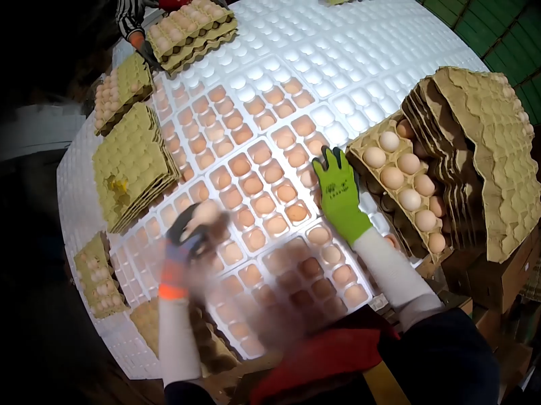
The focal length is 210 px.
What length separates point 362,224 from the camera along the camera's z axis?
358 mm

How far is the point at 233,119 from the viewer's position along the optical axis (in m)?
0.533

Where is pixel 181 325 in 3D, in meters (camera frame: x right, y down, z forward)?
(-0.161, 0.214, 0.293)

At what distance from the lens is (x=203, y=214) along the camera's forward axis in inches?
13.70

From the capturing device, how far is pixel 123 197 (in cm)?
45.6

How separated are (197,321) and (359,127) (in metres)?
0.631

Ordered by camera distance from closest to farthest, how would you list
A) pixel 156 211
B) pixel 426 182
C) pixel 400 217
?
1. pixel 426 182
2. pixel 400 217
3. pixel 156 211

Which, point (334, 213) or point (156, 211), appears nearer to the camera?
point (334, 213)

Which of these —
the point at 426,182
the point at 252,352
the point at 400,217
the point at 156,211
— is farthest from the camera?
the point at 156,211

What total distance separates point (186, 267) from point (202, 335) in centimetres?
24.7

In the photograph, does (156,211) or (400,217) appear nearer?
(400,217)

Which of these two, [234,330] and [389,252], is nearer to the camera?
[389,252]

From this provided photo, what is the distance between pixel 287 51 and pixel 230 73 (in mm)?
191

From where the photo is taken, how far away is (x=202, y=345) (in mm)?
422

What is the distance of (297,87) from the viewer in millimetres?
510

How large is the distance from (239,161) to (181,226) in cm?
23.5

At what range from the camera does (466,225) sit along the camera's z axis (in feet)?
0.703

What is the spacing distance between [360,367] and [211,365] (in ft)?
1.437

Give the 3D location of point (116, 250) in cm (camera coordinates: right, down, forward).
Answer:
(-52.7, 16.0, 54.6)

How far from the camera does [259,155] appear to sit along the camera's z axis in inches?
19.85

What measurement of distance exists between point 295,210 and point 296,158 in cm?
13.2

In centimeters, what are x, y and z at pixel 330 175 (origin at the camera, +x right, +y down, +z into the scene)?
(11.3, -5.1, 37.9)

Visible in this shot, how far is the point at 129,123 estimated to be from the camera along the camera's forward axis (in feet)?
1.569
